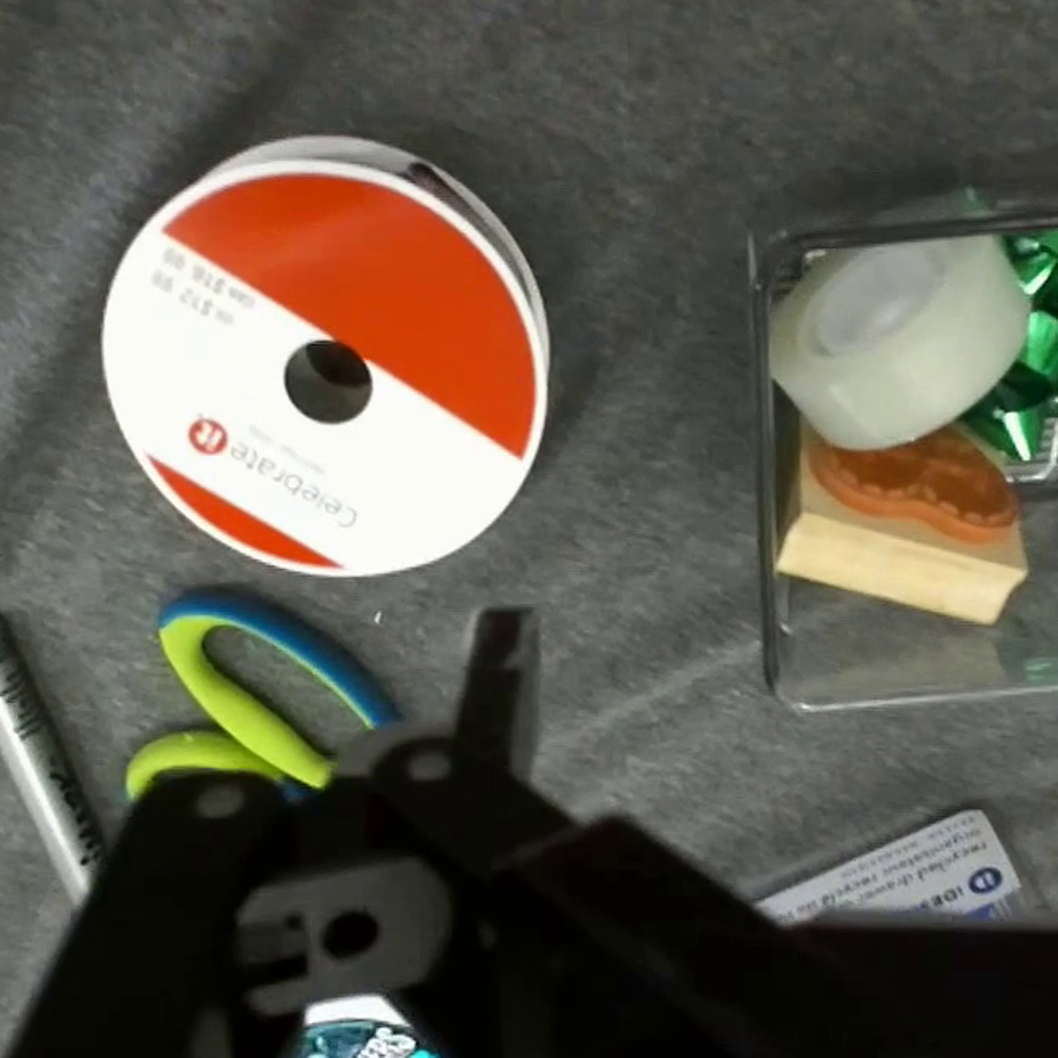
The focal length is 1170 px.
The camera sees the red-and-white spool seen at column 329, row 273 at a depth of 256 mm.
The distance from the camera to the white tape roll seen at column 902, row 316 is 229 mm.
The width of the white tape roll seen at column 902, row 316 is 50 mm.
